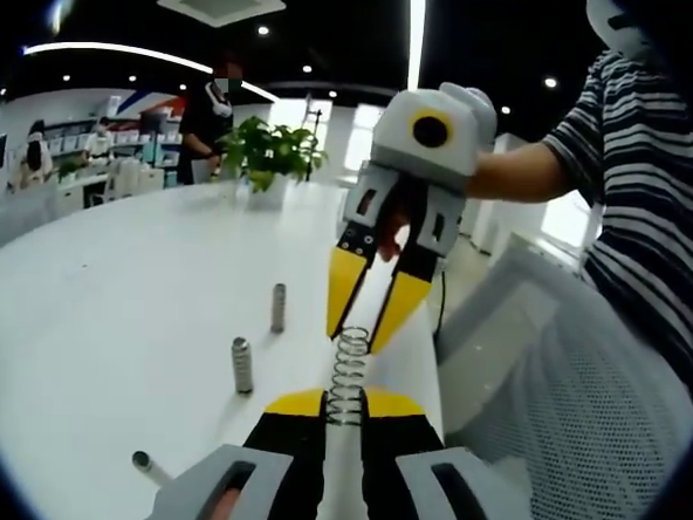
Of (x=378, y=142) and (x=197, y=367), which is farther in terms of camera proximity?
(x=197, y=367)

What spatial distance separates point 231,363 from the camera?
20.3 cm

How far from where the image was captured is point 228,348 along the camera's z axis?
22.1 cm

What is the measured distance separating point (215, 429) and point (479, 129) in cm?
28.9

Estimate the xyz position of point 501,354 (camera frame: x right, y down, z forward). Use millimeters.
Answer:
(172, 102, 221)

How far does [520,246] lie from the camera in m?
0.257

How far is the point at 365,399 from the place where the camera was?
0.089 m

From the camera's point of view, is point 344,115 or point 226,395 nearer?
point 226,395

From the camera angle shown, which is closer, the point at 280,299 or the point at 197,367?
the point at 197,367

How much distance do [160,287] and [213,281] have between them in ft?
0.277

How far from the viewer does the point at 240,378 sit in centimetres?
17.0

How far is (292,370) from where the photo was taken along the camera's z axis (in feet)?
0.706

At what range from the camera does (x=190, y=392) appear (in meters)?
0.157

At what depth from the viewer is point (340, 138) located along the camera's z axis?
4567 mm

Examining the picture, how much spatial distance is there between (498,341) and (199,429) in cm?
30.6

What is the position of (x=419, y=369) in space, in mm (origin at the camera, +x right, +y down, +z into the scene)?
(80, 119, 245)

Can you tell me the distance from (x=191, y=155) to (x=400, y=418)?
5.439 feet
